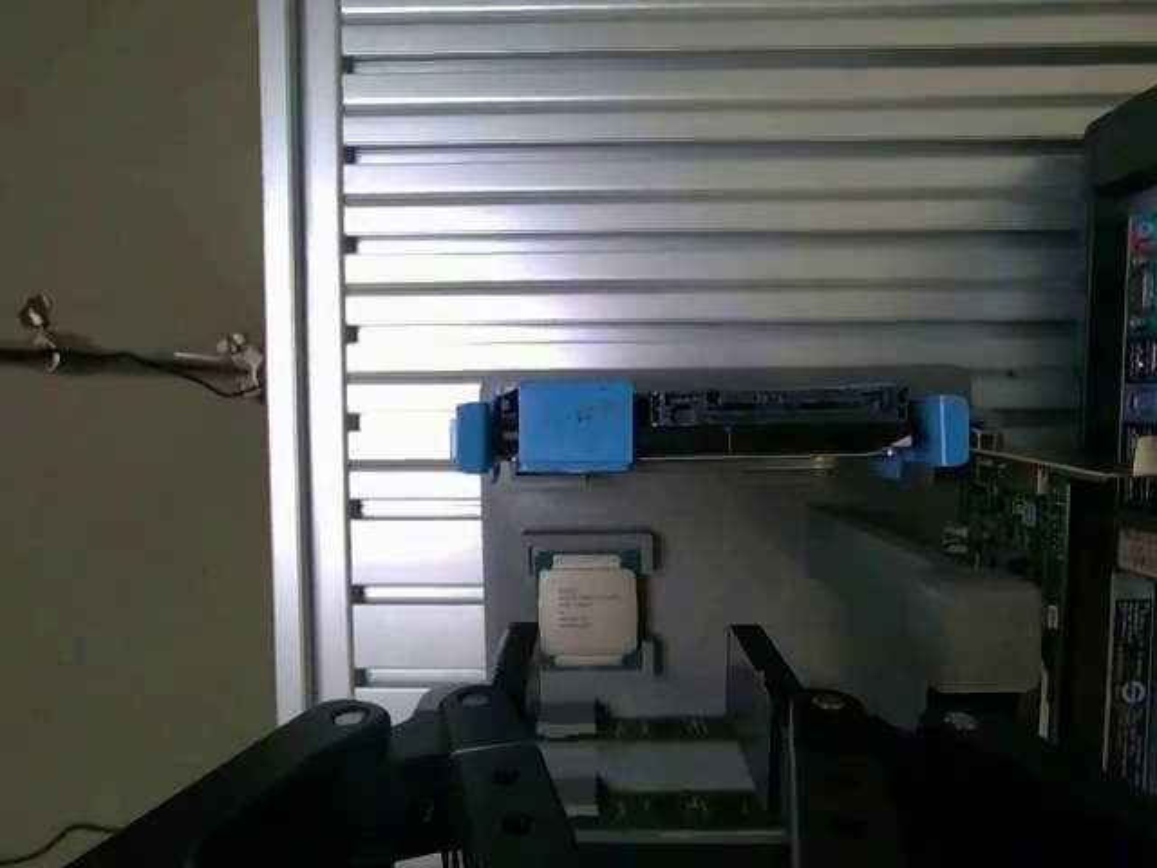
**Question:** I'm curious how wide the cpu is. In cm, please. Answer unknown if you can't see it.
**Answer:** 4.3

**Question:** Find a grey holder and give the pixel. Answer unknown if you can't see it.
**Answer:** (724, 541)

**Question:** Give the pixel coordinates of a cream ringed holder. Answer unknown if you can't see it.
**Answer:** unknown

